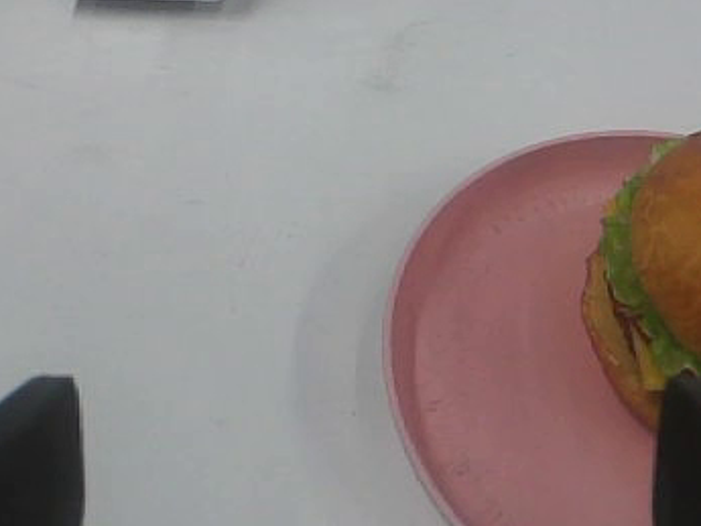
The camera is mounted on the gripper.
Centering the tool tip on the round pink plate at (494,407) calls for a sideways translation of 51 millimeters right.
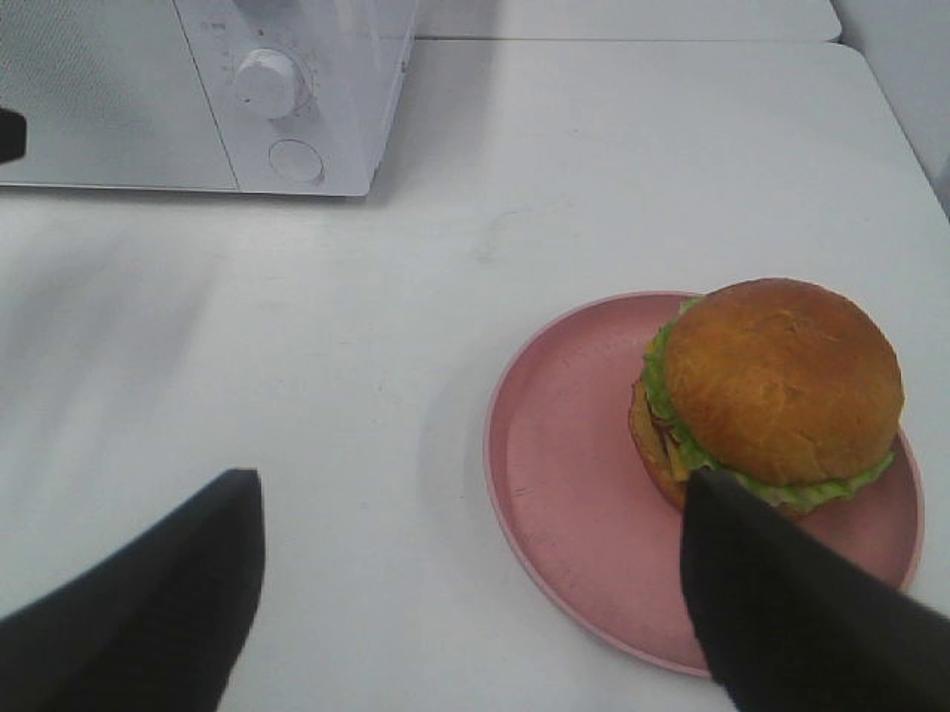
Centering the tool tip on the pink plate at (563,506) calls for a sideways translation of 50 millimeters right.
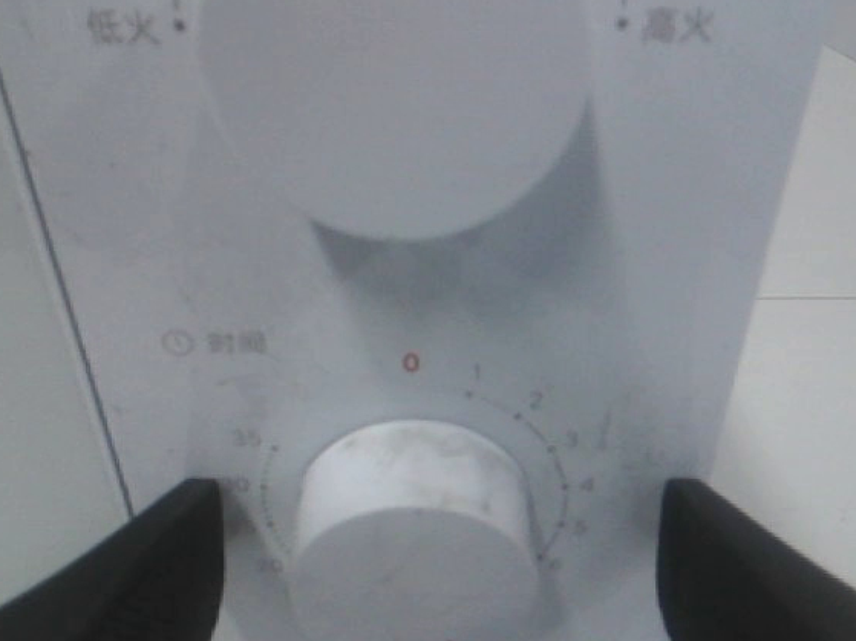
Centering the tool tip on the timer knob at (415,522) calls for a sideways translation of 4 millimeters left.
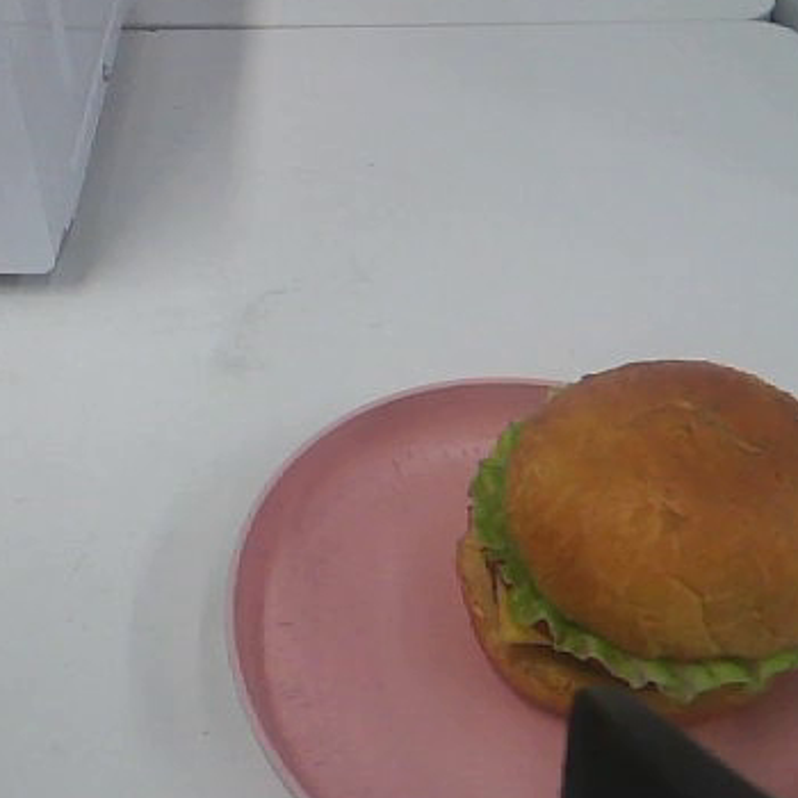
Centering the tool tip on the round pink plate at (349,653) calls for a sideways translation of 42 millimeters right.
